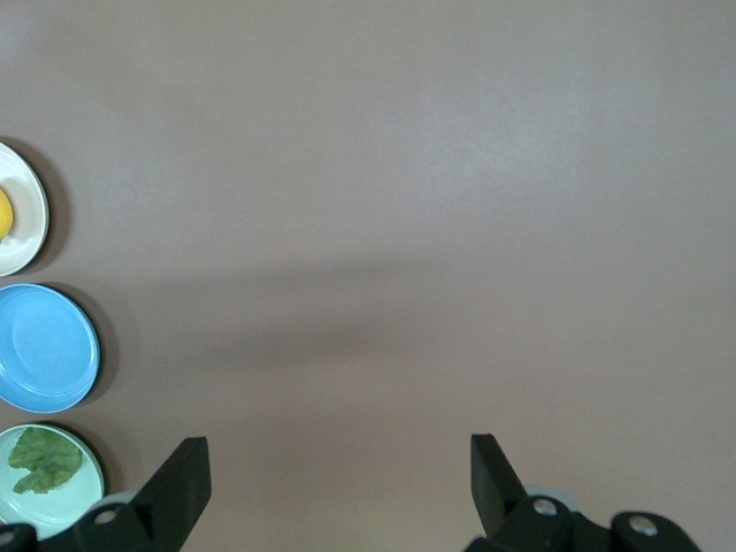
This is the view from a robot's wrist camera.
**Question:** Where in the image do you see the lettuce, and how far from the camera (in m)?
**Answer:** (44, 461), 0.688 m

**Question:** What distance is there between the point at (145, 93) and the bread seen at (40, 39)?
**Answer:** I don't see the bread anywhere in the frame.

